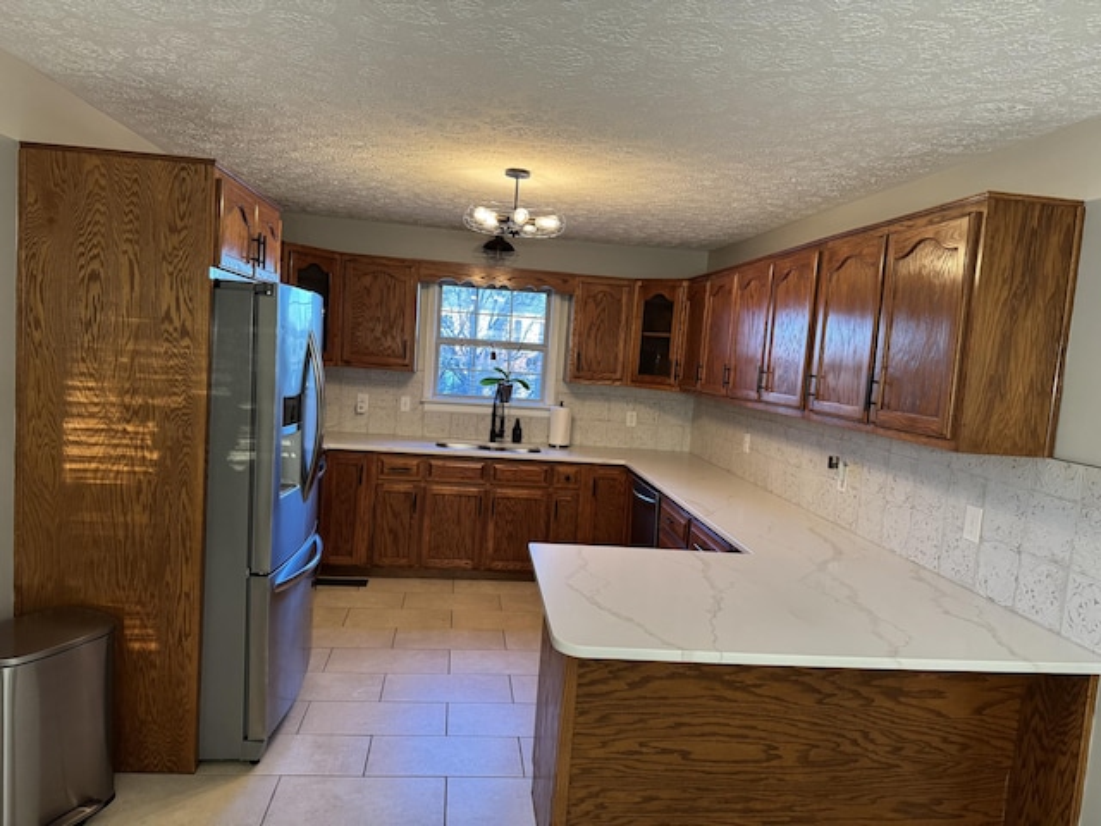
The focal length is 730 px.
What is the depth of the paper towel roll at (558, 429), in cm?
508.2
